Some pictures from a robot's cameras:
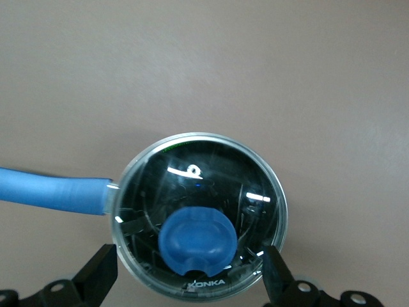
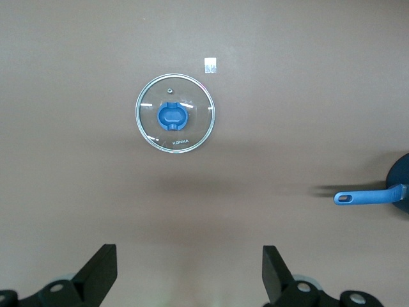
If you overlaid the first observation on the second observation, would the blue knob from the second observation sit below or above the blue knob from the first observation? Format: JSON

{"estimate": "above"}

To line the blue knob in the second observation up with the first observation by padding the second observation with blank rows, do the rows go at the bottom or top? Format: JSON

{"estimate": "top"}

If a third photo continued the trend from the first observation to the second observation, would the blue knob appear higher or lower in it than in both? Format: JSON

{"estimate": "higher"}

